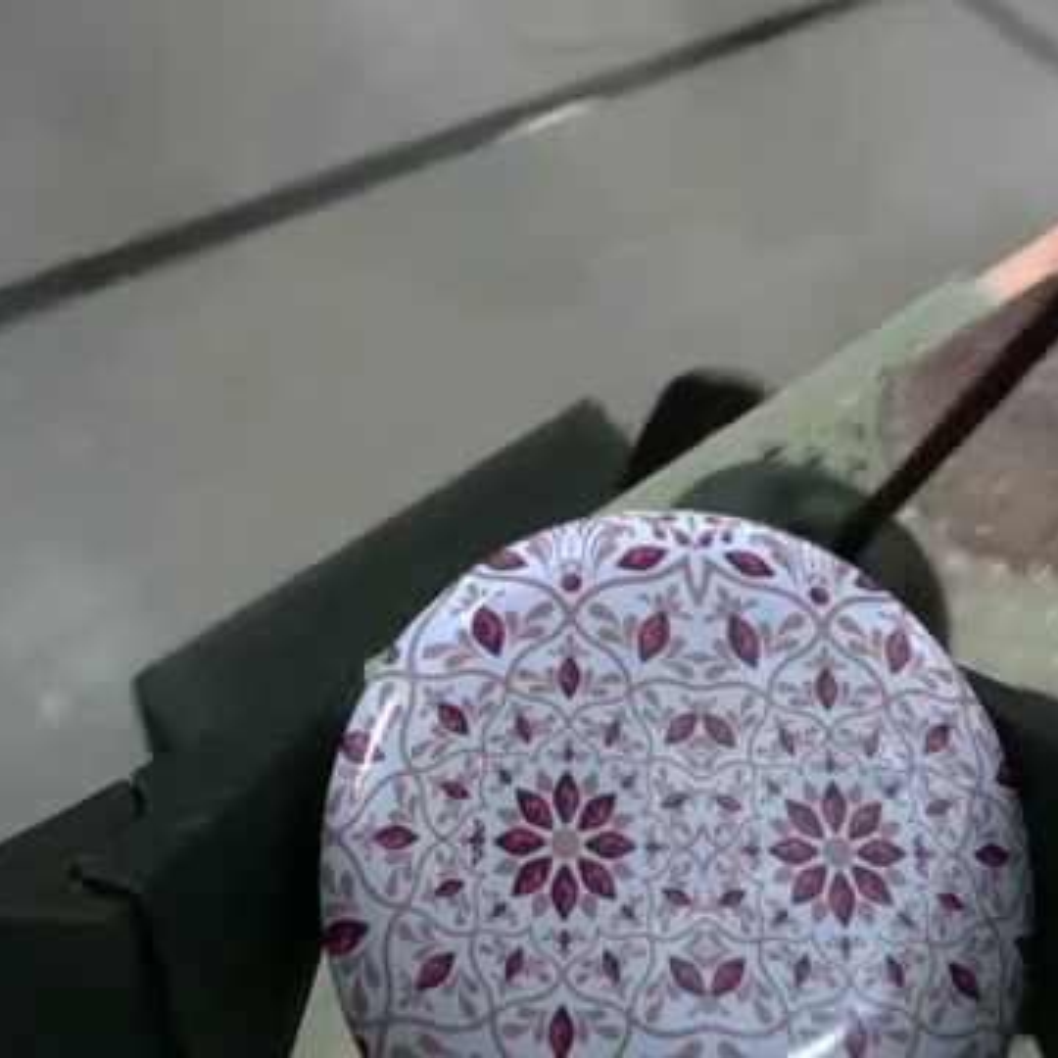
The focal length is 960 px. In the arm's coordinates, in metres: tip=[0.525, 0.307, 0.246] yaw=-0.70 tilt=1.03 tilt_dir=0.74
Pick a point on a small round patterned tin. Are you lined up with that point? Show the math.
Small round patterned tin: at (677, 794)
Going straight down, the gripper lands at: (648, 702)
Offset right in the picture: about -0.005 m, ignoring height (the point only appears right of the landing spot because of the viewpoint)
Offset up in the picture: about -0.021 m
Picture right, in the arm's axes = (cos(yaw), sin(yaw)) = (cos(-0.70), sin(-0.70)) = (0.765, -0.644)
Picture up, in the arm's axes = (-sin(yaw), cos(yaw)) = (0.644, 0.765)
Move = offset right * picture right + offset up * picture up = -0.005 * (0.765, -0.644) + (-0.021) * (0.644, 0.765) = (-0.017, -0.013) m
Goal = tip + move = (0.525, 0.307) + (-0.017, -0.013) = (0.508, 0.294) m
Length of the move = sqrt((-0.017)^2 + (-0.013)^2) = 0.021 m
Lined up (within 0.02 m)? 0.021 >= 0.02, so no
